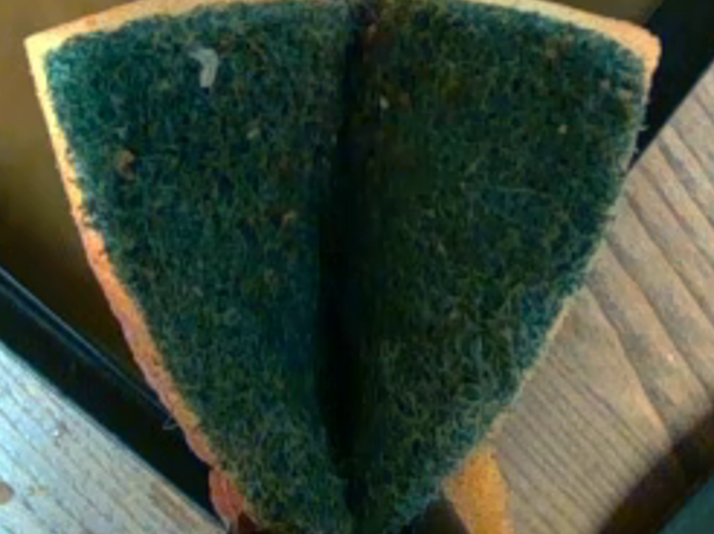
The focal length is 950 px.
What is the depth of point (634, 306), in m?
0.28
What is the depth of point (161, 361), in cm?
7.3
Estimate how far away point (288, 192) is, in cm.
7.6
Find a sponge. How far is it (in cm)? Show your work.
Pixel: (346, 126)
Opposite edges: (124, 321), (628, 163)
Size in the image = √((628 − 124)² + (321 − 163)²) = 528 px
Actual size ≈ 4.2 cm
Depth = focal length × actual size ÷ size in the image = 950 × 4.2 ÷ 528 = 7.6 cm
